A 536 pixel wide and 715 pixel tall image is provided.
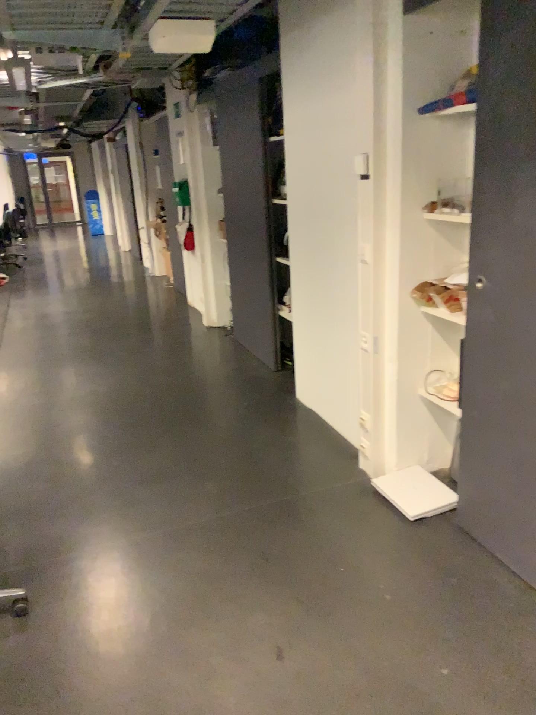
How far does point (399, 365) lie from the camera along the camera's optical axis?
107 inches

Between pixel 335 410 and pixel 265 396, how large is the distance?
0.69 metres

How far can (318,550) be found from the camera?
7.87 ft

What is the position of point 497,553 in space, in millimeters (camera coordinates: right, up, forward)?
(877, -775, 2258)

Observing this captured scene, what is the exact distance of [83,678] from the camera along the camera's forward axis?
186 cm

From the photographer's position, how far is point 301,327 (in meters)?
3.58

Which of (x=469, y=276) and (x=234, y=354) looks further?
(x=234, y=354)

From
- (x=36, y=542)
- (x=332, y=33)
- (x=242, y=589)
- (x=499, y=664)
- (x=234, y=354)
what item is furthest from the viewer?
(x=234, y=354)

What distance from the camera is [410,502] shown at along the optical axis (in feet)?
8.55

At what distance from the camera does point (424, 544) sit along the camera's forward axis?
94.5 inches

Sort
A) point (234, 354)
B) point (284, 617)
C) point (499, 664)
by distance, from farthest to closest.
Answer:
point (234, 354) → point (284, 617) → point (499, 664)

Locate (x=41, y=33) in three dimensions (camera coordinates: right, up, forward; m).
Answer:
(-1.06, 1.49, 2.79)

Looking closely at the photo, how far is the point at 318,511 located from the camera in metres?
2.67

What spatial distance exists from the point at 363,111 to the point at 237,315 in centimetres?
269

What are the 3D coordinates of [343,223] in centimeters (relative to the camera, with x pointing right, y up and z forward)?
(40, 66, 308)

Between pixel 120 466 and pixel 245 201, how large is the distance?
7.49 feet

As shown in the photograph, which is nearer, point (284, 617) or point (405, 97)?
point (284, 617)

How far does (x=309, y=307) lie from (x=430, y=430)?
103 cm

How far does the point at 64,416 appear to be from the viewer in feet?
12.6

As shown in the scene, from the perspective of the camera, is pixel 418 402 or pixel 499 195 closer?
pixel 499 195

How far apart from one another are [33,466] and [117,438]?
1.59 ft

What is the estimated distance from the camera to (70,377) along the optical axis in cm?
457

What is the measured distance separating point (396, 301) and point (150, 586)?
156cm
